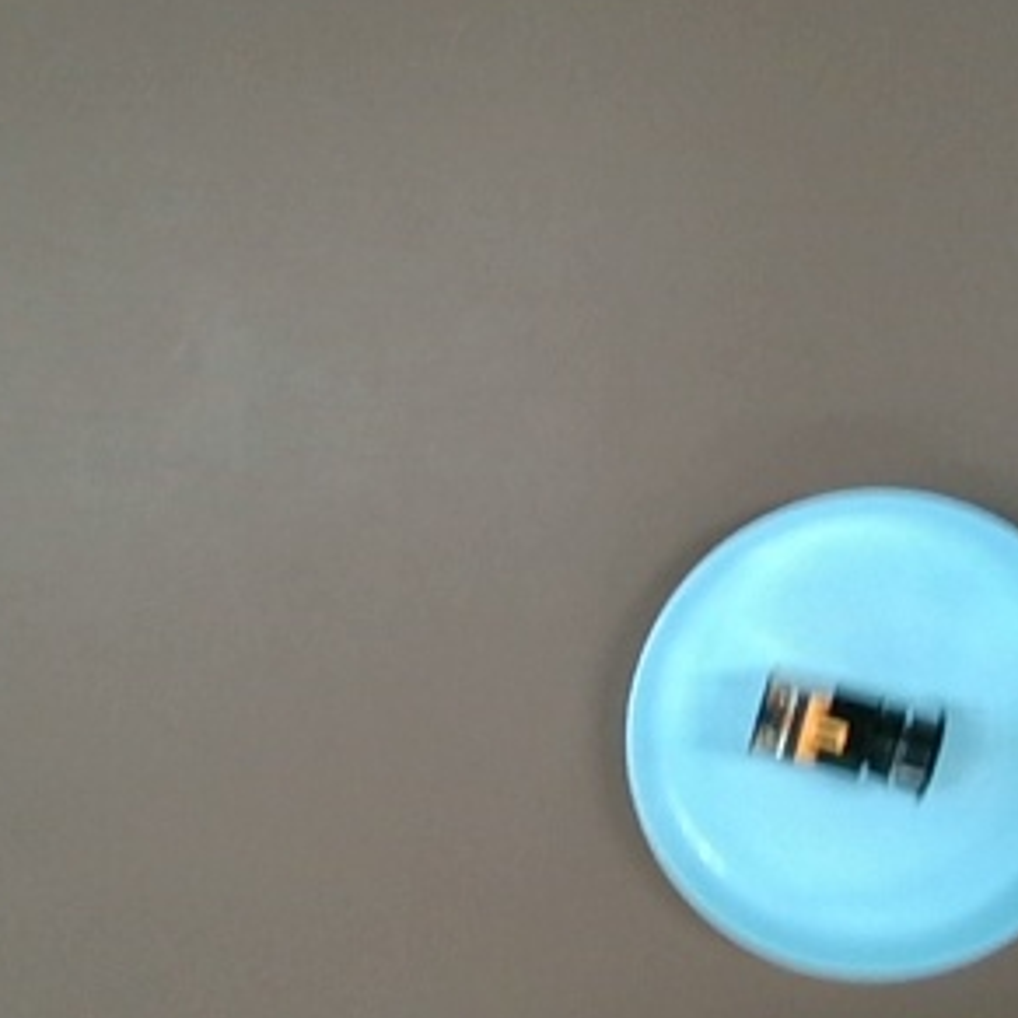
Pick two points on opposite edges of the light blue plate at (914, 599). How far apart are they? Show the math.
True size: about 18.6 cm
Edges: (876, 491), (876, 977)
Apparent size = 977 - 491 = 486 px
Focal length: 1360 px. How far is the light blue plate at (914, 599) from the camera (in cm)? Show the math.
Depth = focal length * true size / apparent size = 1360 * 18.6 / 486 = 52.0 cm
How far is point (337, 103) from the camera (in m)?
0.513
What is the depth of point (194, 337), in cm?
52.9
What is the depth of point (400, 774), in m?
0.545
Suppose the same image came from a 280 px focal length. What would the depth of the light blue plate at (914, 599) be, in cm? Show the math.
Depth = focal length * true size / apparent size = 280 * 18.6 / 486 = 10.7 cm
